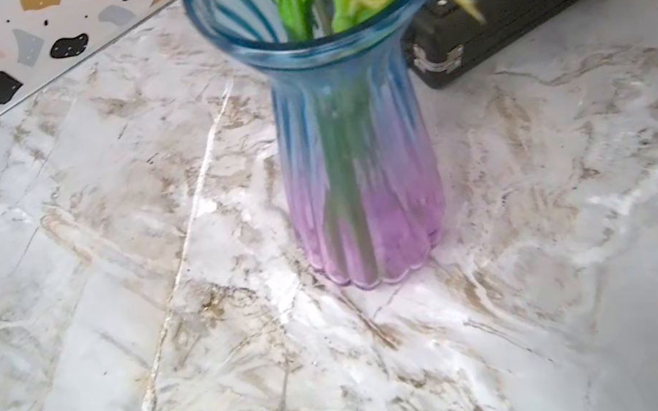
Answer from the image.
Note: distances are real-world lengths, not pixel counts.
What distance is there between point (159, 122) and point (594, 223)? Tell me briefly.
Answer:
Best guess: 0.374 meters.
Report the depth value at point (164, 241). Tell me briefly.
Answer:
I'd estimate 0.394 meters.
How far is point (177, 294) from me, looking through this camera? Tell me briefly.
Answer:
Approximately 0.370 meters.
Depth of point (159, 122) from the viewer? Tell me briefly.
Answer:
Roughly 0.459 meters.
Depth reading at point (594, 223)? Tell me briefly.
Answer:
Around 0.336 meters.
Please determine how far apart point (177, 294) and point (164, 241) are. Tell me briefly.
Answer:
That's roughly 0.047 meters.
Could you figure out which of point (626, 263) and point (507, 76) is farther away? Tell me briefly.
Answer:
Point (507, 76), it's more distant.
